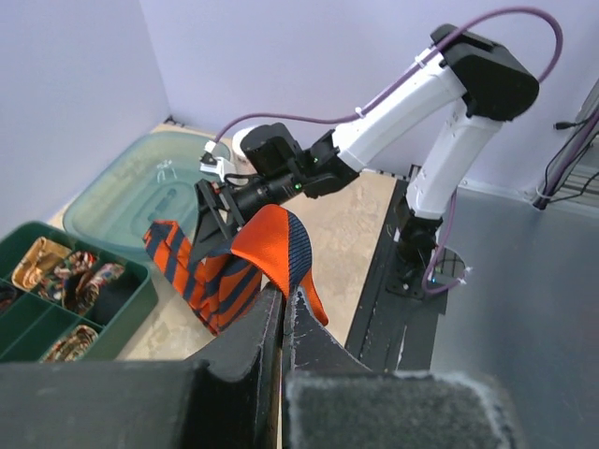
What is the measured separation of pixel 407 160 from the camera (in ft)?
3.06

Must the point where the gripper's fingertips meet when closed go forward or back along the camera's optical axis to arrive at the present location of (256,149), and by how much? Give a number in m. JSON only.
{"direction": "forward", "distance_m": 0.355}

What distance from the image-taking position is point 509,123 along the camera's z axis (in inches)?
30.46

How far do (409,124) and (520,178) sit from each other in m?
0.52

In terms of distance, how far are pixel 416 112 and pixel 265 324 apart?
44.3 centimetres

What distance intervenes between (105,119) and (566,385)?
109.1 cm

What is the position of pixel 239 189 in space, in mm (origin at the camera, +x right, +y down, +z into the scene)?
(-103, -59, 569)

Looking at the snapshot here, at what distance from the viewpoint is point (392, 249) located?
762mm

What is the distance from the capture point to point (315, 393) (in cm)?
3.1

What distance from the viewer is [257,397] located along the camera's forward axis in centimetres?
6.2

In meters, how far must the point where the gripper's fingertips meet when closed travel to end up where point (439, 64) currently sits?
0.40

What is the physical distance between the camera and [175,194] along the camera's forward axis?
2.812 feet

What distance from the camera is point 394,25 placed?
2.357 feet

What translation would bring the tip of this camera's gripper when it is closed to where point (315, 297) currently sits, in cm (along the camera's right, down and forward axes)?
(1.2, 0.5, 0.2)

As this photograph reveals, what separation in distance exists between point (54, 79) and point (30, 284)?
1.390 feet

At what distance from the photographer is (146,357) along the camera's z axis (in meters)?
0.60

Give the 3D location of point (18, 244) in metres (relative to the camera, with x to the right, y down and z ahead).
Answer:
(-0.536, 0.032, 0.673)

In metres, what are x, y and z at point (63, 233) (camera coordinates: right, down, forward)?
(-0.449, 0.011, 0.668)

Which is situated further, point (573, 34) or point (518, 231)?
point (518, 231)

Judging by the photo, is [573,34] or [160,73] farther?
[160,73]

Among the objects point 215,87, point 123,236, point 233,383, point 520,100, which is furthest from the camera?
point 215,87

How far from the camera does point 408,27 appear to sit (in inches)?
28.02

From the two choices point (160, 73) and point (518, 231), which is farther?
point (160, 73)

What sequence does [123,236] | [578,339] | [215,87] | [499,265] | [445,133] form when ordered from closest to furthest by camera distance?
[445,133] → [578,339] → [499,265] → [123,236] → [215,87]

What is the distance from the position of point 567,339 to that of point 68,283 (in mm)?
843

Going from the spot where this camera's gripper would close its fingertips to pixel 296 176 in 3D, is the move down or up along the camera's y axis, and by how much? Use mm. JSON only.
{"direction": "up", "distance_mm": 100}

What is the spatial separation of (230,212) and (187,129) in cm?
63.0
